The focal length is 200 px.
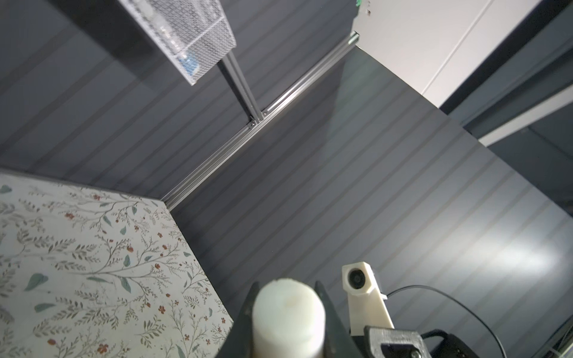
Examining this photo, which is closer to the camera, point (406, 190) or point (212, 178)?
point (406, 190)

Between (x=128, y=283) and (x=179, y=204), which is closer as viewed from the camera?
(x=128, y=283)

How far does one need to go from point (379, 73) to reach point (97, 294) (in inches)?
37.99

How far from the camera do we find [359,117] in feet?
2.376

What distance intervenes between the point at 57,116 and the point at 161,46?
0.272 m

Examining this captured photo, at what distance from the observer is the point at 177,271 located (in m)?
0.544

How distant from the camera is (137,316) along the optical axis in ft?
1.247

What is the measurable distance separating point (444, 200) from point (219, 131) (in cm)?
75.2

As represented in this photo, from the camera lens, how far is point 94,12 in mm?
312

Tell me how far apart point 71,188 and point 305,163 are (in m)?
0.612

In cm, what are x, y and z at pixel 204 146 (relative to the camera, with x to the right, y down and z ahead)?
(-28.3, -10.6, 69.3)

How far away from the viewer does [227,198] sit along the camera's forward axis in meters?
0.738

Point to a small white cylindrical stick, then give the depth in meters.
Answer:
(288, 316), 0.064 meters

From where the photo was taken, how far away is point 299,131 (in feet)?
2.462

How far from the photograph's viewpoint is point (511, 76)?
1817 millimetres

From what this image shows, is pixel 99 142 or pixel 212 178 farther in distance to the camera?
pixel 212 178

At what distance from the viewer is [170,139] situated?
579 mm

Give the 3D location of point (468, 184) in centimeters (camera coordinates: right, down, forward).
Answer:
(55.8, 1.6, 61.7)
